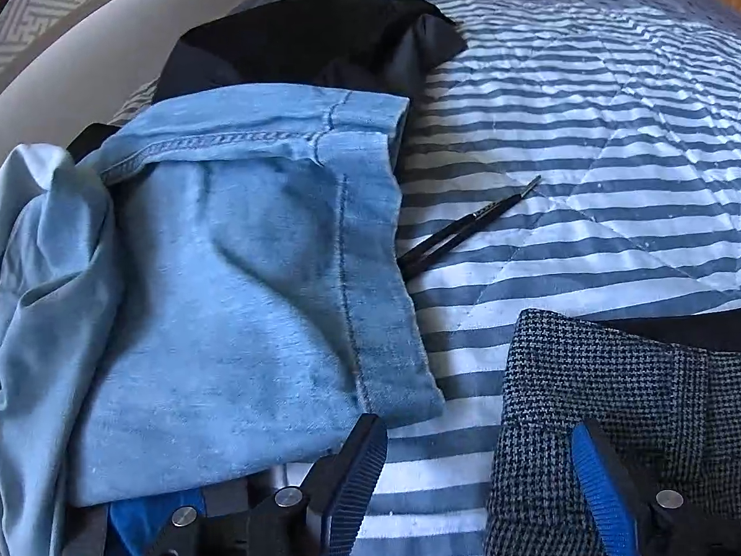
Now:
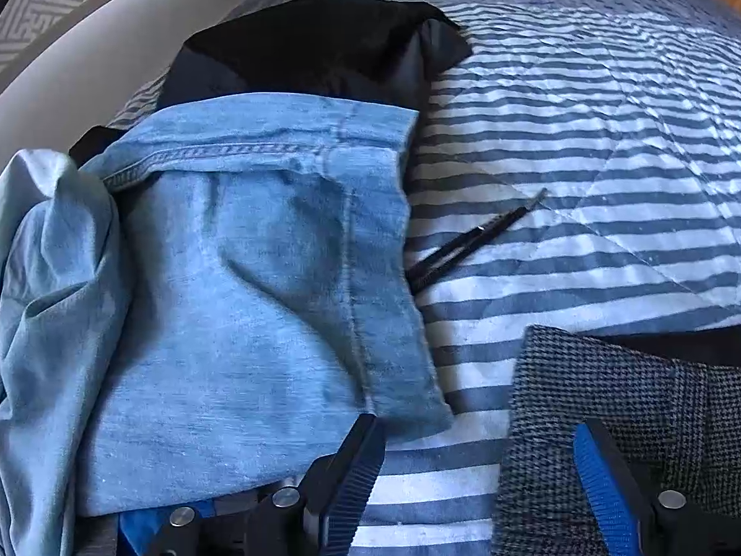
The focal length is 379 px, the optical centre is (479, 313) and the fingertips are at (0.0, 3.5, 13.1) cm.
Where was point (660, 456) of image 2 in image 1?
[660, 443]
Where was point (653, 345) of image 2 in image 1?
[650, 329]
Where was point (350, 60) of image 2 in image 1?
[344, 53]
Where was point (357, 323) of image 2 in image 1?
[348, 308]
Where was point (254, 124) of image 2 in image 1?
[247, 113]
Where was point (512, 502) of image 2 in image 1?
[506, 489]
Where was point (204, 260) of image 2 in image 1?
[196, 247]
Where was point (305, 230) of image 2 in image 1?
[296, 216]
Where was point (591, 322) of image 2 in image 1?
[586, 307]
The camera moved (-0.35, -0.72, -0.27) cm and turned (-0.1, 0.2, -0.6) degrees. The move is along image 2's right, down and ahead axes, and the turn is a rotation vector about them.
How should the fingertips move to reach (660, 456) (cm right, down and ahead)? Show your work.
Match in image 1: (660, 443)
Lens distortion: too large to triangulate
Depth ≈ 14.0 cm
Right of the camera ≈ 7.7 cm
Down from the camera ≈ 6.1 cm
Offset = (right, down, depth) - fingertips = (7.7, 6.1, 14.0) - (0.0, 3.5, 13.1) = (7.7, 2.6, 0.9) cm
Would the fingertips close on that exact spot? no
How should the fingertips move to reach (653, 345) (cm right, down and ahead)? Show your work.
Match in image 1: (650, 329)
Lens distortion: too large to triangulate
Depth ≈ 17.5 cm
Right of the camera ≈ 8.7 cm
Down from the camera ≈ 1.6 cm
Offset = (right, down, depth) - fingertips = (8.7, 1.6, 17.5) - (0.0, 3.5, 13.1) = (8.7, -1.9, 4.4) cm
Would the fingertips close on that exact spot? no
